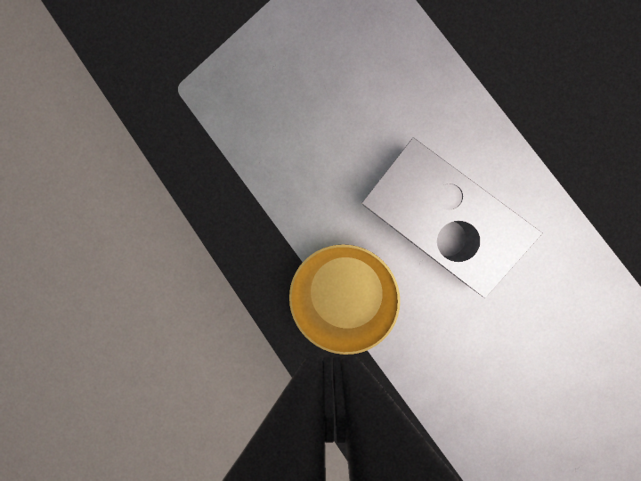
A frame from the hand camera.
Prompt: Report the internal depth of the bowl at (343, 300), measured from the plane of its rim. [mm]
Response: 31

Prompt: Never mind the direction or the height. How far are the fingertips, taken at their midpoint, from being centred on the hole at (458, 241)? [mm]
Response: 91

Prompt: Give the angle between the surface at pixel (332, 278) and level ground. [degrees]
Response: 0

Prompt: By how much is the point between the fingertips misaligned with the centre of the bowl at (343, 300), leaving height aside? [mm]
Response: 29

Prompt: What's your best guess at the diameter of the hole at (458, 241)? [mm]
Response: 36

